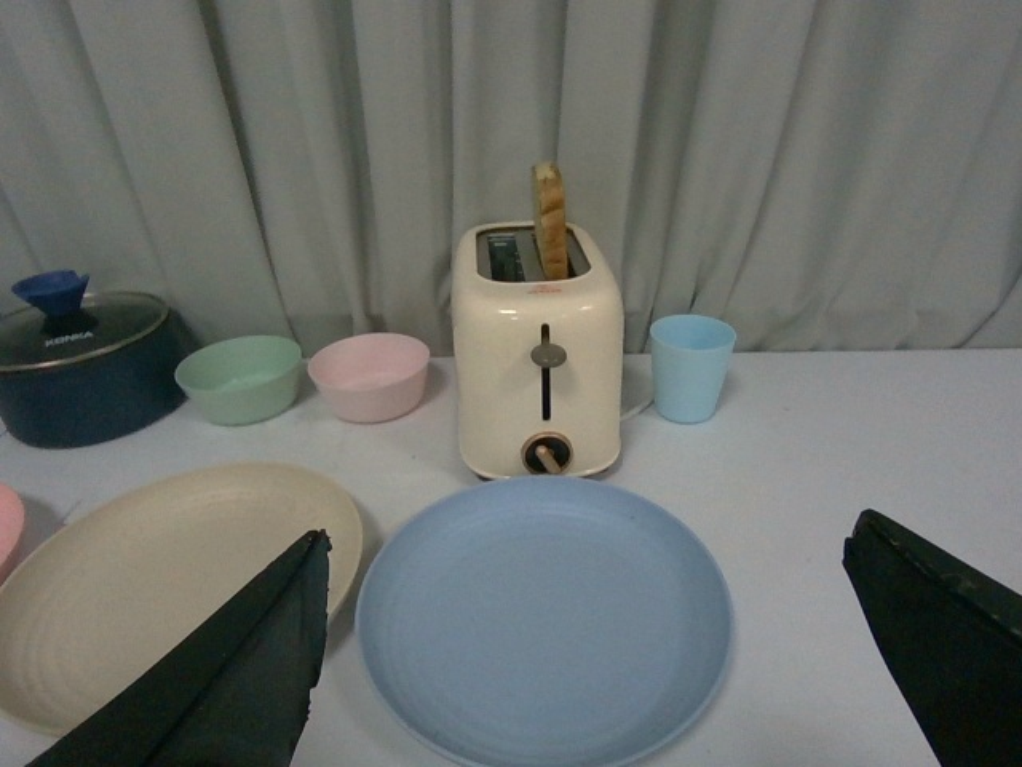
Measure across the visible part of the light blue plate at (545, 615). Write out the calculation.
Actual size ≈ 22.3 cm
Edges: (356, 621), (730, 621)
Size in pixels = 730 - 356 = 374 px
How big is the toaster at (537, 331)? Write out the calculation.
Actual size ≈ 18.9 cm
Edges: (537, 250), (537, 473)
Size in pixels = 473 - 250 = 223 px
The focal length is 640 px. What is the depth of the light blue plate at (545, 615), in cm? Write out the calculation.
Depth = focal length · actual size / size in pixels = 640 · 22.3 / 374 = 38.2 cm
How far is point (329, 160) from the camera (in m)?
0.583
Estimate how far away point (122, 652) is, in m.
0.384
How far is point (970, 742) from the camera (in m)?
0.076
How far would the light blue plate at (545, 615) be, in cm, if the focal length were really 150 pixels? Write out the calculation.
Depth = focal length · actual size / size in pixels = 150 · 22.3 / 374 = 8.9 cm
